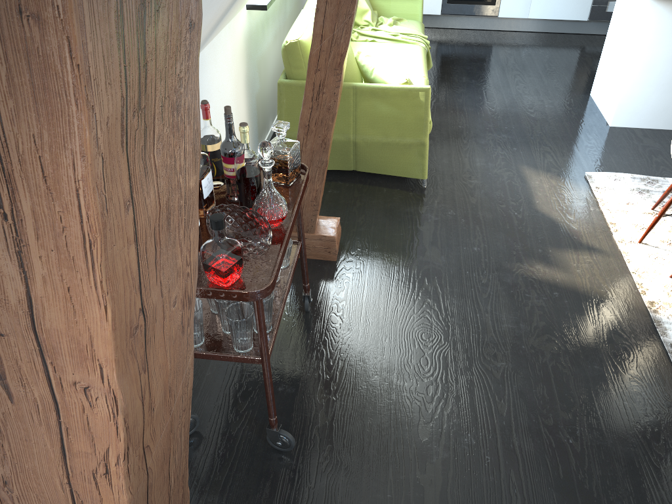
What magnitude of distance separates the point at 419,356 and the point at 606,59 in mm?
3228

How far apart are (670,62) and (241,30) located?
2.86 metres

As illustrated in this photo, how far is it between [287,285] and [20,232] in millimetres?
1844

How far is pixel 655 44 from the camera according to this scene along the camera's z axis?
12.6 ft

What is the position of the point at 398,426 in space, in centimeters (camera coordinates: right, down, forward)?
(22, 63, 211)

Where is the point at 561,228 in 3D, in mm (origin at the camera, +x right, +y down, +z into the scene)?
(1220, -130, 3149)

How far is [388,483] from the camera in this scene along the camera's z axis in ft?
6.32

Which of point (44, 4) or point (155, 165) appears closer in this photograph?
point (44, 4)

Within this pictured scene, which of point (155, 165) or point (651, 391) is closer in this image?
point (155, 165)

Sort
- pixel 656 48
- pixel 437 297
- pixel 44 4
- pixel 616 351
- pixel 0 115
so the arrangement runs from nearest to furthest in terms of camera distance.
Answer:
pixel 44 4 < pixel 0 115 < pixel 616 351 < pixel 437 297 < pixel 656 48

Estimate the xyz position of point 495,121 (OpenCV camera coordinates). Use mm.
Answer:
(1170, -954, 4261)

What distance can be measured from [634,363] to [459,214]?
1219mm

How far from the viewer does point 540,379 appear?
7.51 feet

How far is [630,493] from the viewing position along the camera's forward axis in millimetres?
1903

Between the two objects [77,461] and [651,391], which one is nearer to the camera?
[77,461]

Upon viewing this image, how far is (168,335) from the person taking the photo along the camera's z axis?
408 mm

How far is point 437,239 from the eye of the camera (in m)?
3.06

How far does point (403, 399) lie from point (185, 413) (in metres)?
1.78

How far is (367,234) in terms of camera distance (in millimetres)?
3084

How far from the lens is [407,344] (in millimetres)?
2440

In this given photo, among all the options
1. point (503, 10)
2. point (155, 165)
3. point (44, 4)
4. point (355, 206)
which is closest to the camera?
point (44, 4)

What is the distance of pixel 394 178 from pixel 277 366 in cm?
165

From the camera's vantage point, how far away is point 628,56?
156 inches
